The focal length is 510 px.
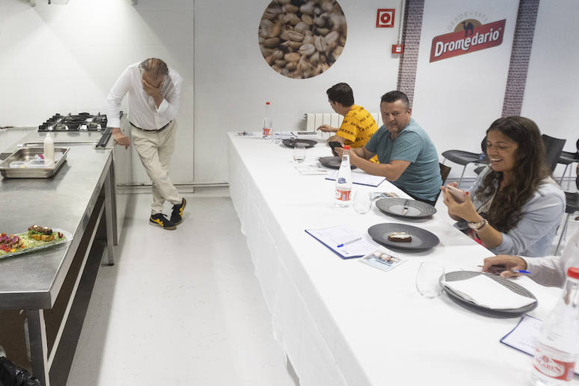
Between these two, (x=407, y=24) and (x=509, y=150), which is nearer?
(x=509, y=150)

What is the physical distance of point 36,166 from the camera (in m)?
2.77

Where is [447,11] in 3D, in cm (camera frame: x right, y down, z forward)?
(162, -191, 562)

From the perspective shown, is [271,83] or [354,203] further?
[271,83]

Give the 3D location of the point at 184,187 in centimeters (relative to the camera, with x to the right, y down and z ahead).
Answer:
(-120, -6, 557)

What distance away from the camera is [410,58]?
5.68 m

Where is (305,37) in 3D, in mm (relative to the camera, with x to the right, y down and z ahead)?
(146, -1635, 5401)

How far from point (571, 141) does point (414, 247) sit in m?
4.97

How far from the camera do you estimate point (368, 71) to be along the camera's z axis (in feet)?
18.5

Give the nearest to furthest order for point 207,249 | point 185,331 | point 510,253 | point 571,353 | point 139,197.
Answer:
point 571,353
point 510,253
point 185,331
point 207,249
point 139,197

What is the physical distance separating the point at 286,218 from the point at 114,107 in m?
2.46

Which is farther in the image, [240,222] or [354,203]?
[240,222]

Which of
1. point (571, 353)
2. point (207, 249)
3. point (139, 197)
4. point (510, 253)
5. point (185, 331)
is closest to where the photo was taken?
point (571, 353)

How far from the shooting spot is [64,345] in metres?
2.65

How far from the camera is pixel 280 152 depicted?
4001 millimetres

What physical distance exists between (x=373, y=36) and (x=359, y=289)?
426 cm

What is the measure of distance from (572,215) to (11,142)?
5300mm

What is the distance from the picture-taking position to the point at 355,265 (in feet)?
6.66

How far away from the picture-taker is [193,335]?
9.64 feet

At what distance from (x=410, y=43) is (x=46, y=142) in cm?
408

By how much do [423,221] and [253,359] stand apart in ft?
3.77

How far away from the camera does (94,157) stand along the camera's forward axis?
3333mm

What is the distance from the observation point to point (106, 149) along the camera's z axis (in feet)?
11.7
